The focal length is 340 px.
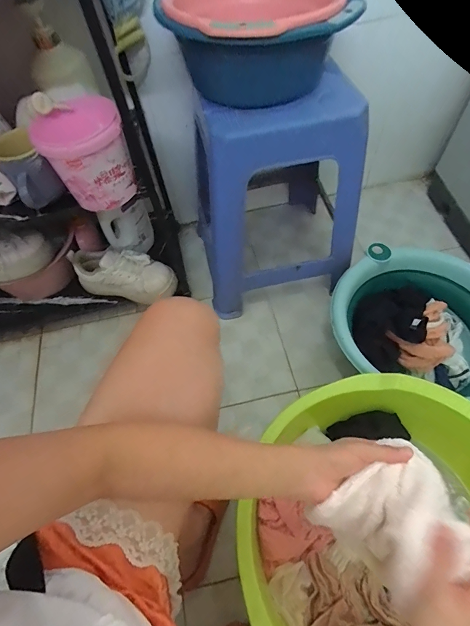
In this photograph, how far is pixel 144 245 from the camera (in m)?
0.90

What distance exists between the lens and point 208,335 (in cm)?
44.6

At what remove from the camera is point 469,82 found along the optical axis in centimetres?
88.3

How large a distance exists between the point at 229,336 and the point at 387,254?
16.23 inches

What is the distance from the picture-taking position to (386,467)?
385 mm

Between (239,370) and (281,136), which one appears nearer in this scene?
(281,136)

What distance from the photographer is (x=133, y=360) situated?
0.42 meters

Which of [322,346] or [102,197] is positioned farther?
[322,346]

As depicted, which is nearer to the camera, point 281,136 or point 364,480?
point 364,480

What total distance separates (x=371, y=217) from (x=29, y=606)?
1.06 meters

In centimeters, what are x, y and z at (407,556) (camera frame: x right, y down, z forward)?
(16.2, 22.9, 32.2)

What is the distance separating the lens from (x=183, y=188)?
98.8cm

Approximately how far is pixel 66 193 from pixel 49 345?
17.17 inches

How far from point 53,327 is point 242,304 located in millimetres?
491

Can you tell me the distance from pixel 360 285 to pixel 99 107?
62.3 centimetres

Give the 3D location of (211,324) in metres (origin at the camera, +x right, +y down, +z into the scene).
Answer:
(-0.031, 0.015, 0.450)

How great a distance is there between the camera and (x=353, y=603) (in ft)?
1.61

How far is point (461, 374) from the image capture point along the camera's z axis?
0.68 meters

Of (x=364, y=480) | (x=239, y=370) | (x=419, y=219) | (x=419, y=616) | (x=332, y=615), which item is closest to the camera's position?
(x=419, y=616)

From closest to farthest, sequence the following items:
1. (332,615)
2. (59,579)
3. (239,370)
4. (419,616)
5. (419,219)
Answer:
(419,616), (59,579), (332,615), (239,370), (419,219)

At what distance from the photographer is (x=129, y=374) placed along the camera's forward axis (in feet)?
1.35

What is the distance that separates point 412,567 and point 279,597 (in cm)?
27.0

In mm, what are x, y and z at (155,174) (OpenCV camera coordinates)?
(-214, -374, 928)
